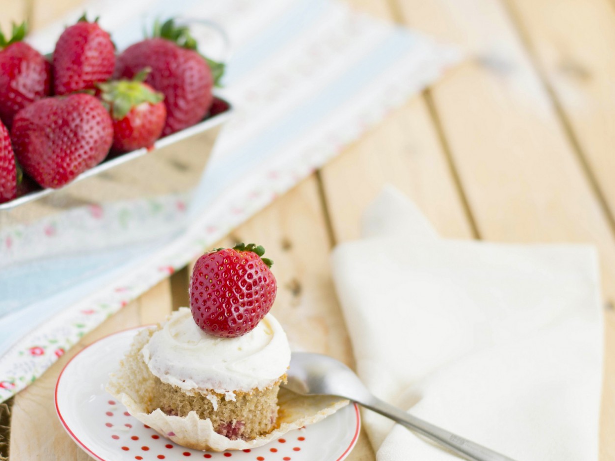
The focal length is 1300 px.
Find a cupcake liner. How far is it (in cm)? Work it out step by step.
Position in the image: (192, 424)
Endpoints: (105, 388), (333, 413)
Apparent size = sqrt((333 - 105)**2 + (413 - 388)**2) = 229 px
Physical size ~ 9.5 cm
Depth = focal length * physical size / apparent size = 1300 * 9.5 / 229 = 53.9 cm
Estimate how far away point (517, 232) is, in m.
0.74
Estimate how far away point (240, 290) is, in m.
0.51
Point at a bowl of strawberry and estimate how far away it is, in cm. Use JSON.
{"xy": [35, 163], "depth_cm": 59.6}
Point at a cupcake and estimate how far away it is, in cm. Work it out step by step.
Position in the image: (218, 362)
Endpoints: (197, 448), (248, 246)
Apparent size = sqrt((248 - 197)**2 + (448 - 246)**2) = 208 px
Physical size ~ 8.4 cm
Depth = focal length * physical size / apparent size = 1300 * 8.4 / 208 = 52.5 cm
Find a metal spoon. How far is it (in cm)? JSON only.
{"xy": [355, 390], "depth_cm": 55.7}
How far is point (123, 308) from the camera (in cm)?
64.6
